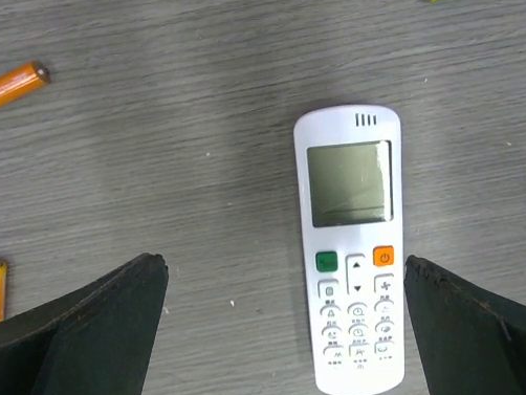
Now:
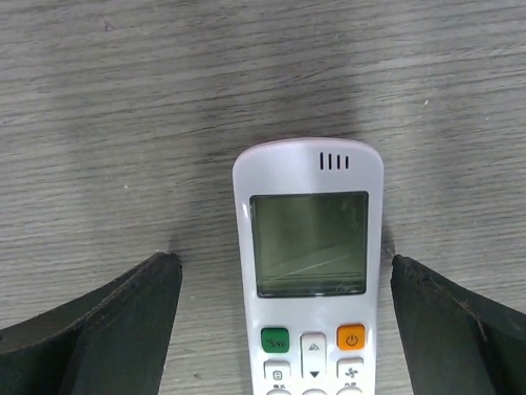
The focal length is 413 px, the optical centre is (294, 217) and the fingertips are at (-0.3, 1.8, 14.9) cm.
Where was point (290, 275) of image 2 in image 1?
[337, 207]
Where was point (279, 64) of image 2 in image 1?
[320, 57]
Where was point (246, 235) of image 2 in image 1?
[304, 178]
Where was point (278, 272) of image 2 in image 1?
[328, 206]
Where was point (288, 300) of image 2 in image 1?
[336, 227]
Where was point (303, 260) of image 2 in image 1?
[345, 196]
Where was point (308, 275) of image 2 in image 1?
[350, 207]
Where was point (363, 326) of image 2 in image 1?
[392, 246]
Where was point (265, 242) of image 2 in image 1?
[318, 183]
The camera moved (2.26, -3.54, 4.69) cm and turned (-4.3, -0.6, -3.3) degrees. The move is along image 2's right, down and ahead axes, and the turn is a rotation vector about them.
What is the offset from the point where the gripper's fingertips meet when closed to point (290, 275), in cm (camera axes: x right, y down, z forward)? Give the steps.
Same point in image 1: (337, 207)
Lens distortion: small
Corrected for the turn = (337, 207) rotated by (4.3, 0.6, 3.3) degrees = (343, 178)
Parallax in y = 178 - 275 = -97 px
Pixels from centre = 178 - 217 = -39 px
Depth = (focal length * move down - pixels from centre * move ahead) / parallax = (413 * (-3.54) - (-39) * 4.69) / (-97) = (-1462.02 - (-182.91)) / (-97) = -1279.11 / (-97) = 13.2 cm
Right of the camera = (x - centre x) * depth / focal length = (290 - 294) * 13.2 / 413 = -0.1 cm
Down from the camera = (y - centre y) * depth / focal length = (275 - 217) * 13.2 / 413 = 1.9 cm
From the fingertips = (right, down, depth) - fingertips = (-0.1, 1.9, 13.2) - (-0.3, 1.8, 14.9) = (0.2, 0.1, -1.7) cm
Would closing now pinch that exact spot? maybe
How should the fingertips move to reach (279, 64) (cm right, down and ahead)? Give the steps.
Same point in image 1: (320, 57)
Lens distortion: small
Corrected for the turn = (320, 57) rotated by (4.3, 0.6, 3.3) degrees = (336, 22)
Parallax in x = 336 - 279 = 57 px
Pixels from centre = 336 - 294 = 42 px
Depth = (focal length * move right - pixels from centre * move ahead) / parallax = (413 * 2.26 - 42 * 4.69) / 57 = (933.38 - 196.98) / 57 = 736.4 / 57 = 12.9 cm
Right of the camera = (x - centre x) * depth / focal length = (279 - 294) * 12.9 / 413 = -0.5 cm
Down from the camera = (y - centre y) * depth / focal length = (64 - 217) * 12.9 / 413 = -4.8 cm
From the fingertips = (right, down, depth) - fingertips = (-0.5, -4.8, 12.9) - (-0.3, 1.8, 14.9) = (-0.2, -6.6, -2.0) cm
Would closing now pinch that exact spot? no
